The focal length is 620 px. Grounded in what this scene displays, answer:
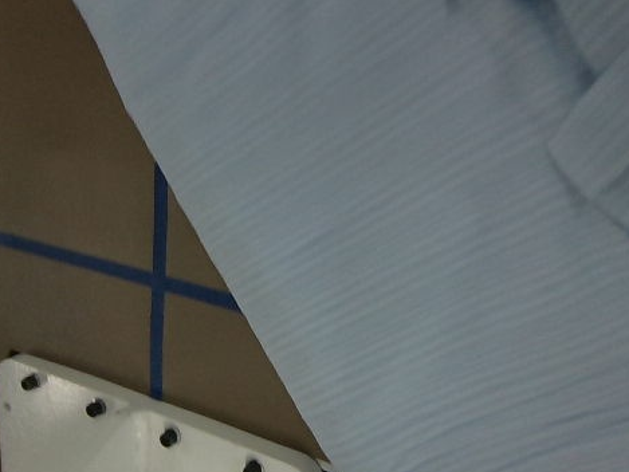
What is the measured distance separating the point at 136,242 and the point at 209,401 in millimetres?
115

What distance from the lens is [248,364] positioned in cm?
38.2

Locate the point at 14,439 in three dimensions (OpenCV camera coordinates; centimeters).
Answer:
(-23.0, 15.6, 46.7)

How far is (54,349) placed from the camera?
0.453 m

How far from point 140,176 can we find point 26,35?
0.124m

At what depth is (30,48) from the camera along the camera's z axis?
39.7 cm

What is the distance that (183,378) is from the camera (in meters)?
0.410

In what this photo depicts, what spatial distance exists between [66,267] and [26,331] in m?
0.074

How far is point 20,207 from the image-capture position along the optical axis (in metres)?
0.433

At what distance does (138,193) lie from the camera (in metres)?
0.384

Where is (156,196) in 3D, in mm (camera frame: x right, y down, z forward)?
(-97, -24, 378)

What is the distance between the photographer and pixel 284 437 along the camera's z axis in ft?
1.252

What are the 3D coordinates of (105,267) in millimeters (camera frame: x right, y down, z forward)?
(-141, 21, 414)

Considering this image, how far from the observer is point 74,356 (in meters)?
0.446

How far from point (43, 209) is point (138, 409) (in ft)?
0.501

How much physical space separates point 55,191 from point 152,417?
0.167 metres

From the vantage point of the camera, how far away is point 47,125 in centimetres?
40.5
